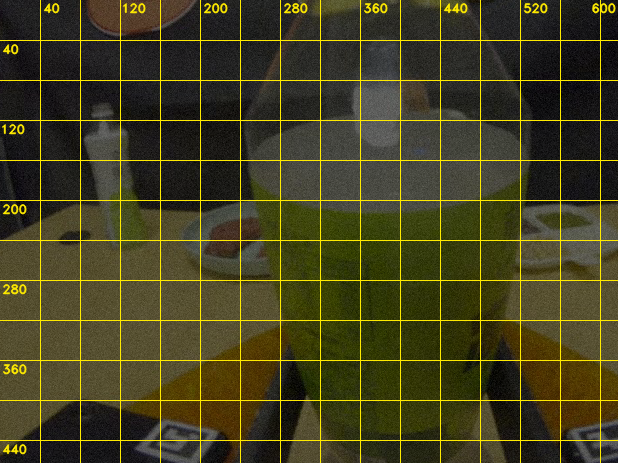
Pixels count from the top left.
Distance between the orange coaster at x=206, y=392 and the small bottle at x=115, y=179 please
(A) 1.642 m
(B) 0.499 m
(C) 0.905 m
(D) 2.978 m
B
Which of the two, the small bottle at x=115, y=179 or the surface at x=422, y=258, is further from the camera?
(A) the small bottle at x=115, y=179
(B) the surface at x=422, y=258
A
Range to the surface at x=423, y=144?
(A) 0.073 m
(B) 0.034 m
A
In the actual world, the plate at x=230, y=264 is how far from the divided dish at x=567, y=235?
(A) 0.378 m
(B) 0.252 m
A
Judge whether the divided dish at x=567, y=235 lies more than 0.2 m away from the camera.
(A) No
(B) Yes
B
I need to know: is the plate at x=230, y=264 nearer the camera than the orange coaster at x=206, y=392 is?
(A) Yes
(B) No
B
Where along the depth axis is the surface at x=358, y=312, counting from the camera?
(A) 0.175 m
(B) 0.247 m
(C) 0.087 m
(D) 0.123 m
C
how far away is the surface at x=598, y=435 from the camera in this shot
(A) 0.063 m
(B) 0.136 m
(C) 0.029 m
A
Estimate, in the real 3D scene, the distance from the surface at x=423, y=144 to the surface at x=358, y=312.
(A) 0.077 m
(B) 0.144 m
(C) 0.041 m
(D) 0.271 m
C
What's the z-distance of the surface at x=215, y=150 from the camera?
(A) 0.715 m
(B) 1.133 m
A
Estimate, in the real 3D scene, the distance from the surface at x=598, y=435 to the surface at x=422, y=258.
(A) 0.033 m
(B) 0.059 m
B
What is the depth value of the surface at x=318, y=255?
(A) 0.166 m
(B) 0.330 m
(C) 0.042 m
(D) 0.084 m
D
